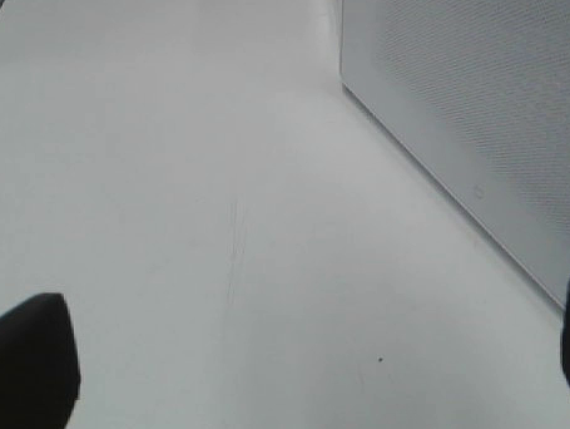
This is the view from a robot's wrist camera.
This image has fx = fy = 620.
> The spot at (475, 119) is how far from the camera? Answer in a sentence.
The spot at (475, 119) lies at roughly 0.390 m from the camera.
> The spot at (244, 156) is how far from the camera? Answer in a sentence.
The spot at (244, 156) lies at roughly 0.496 m from the camera.
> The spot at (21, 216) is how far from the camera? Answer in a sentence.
The spot at (21, 216) lies at roughly 0.472 m from the camera.
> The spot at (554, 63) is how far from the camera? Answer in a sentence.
The spot at (554, 63) lies at roughly 0.311 m from the camera.
